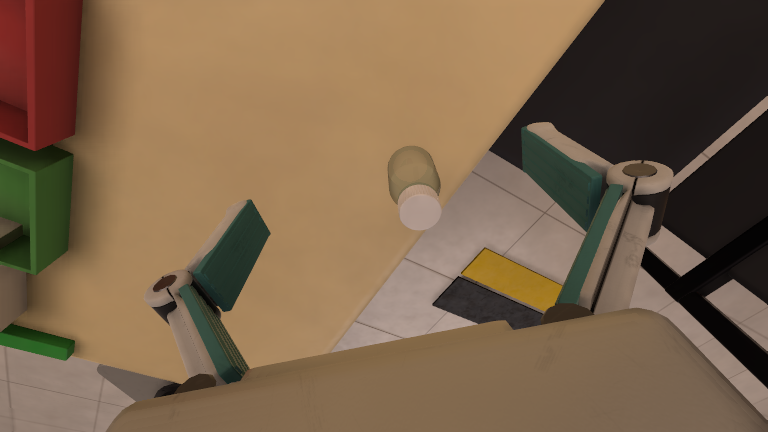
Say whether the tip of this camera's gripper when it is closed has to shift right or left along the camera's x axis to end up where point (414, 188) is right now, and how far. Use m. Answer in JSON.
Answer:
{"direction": "right", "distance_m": 0.022}

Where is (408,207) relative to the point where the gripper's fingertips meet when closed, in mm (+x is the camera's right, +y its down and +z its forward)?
(17, 11, 61)

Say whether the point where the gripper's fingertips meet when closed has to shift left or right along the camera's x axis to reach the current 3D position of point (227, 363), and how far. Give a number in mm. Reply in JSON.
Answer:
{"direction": "left", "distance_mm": 42}

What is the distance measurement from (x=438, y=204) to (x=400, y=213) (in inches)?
1.12

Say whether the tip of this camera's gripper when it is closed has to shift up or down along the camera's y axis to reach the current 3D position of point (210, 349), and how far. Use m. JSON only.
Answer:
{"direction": "down", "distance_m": 0.054}

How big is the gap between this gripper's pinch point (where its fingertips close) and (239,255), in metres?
0.08

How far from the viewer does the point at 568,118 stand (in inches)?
22.30

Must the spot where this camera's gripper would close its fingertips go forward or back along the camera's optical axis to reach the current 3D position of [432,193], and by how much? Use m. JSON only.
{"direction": "forward", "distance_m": 0.063}

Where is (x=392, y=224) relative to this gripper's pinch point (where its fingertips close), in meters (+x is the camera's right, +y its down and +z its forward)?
(0.009, 0.026, 0.172)

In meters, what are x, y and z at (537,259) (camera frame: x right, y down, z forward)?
(0.649, 0.184, 1.349)

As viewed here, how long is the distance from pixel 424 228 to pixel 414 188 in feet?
0.10

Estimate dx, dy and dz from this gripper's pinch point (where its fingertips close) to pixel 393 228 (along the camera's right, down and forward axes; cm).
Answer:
(1.0, 3.1, 17.4)

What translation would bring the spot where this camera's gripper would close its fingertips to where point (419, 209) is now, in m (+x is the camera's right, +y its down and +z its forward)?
(0.025, 0.012, 0.062)

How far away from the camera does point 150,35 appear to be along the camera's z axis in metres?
0.24

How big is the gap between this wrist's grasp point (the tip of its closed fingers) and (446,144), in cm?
14.6

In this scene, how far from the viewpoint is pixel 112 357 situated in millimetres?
459

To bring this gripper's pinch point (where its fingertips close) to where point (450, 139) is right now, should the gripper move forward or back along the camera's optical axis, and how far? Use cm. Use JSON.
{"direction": "forward", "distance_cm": 12.2}

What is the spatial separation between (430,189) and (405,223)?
3.2cm

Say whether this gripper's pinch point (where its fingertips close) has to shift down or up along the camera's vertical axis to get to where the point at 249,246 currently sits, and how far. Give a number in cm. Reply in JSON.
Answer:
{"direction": "down", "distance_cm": 3.2}

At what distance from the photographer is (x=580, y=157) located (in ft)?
0.39
